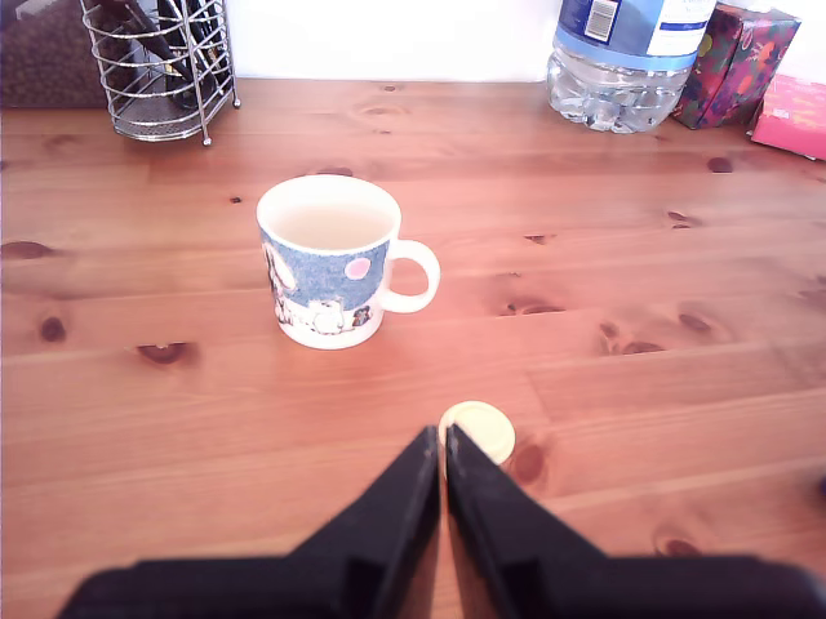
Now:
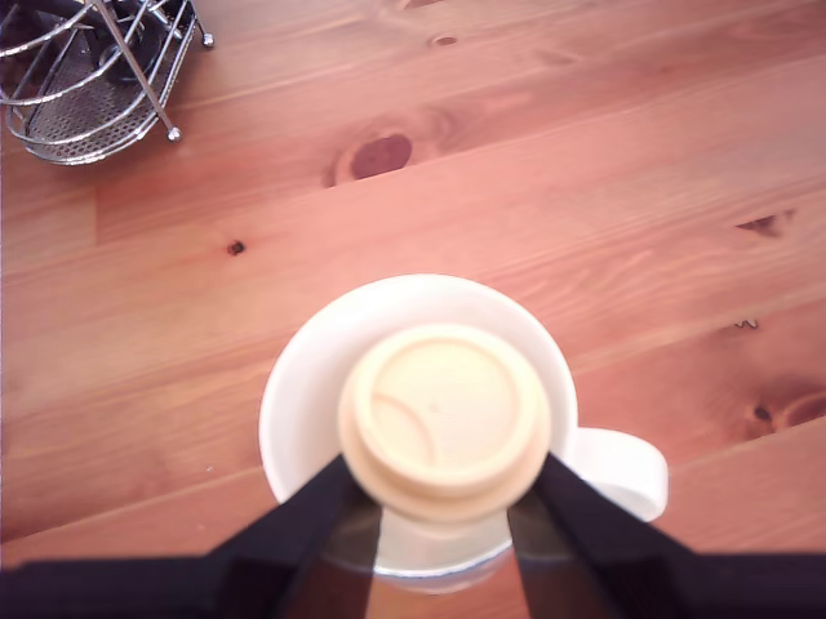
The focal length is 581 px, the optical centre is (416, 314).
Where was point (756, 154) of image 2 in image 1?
[544, 210]
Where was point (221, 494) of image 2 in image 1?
[206, 298]
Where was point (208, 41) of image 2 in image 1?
[237, 104]
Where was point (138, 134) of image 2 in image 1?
[184, 135]
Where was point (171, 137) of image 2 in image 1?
[204, 143]
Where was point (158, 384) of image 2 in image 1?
[176, 249]
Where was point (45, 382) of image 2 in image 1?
[104, 238]
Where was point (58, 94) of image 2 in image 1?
[153, 95]
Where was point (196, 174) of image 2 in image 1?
[217, 164]
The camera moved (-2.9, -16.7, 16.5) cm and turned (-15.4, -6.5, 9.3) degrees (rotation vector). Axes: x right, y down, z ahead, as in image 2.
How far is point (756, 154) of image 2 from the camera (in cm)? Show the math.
Same point in image 1: (544, 210)
Lens distortion: small
Corrected for the turn = (544, 210) rotated by (15.4, 6.5, -9.3) degrees = (597, 1)
Disparity in x = 597 - 756 = -159 px
Pixels from centre = 597 - 416 = 181 px
Depth = (focal length · move right - pixels from centre · move ahead) / disparity = (581 · (-2.9) - 181 · 16.5) / (-159) = (-1684.9 - 2986.5) / (-159) = -4671.4 / (-159) = 29.4 cm
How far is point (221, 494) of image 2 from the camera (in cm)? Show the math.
Same point in image 1: (206, 298)
Lens distortion: small
Corrected for the turn = (206, 298) rotated by (15.4, 6.5, -9.3) degrees = (259, 170)
Disparity in y = 170 - 494 = -324 px
Pixels from centre = 170 - 314 = -144 px
Depth = (focal length · move down - pixels from centre · move ahead) / disparity = (581 · (-16.7) - (-144) · 16.5) / (-324) = (-9702.7 - (-2376)) / (-324) = -7326.7 / (-324) = 22.6 cm
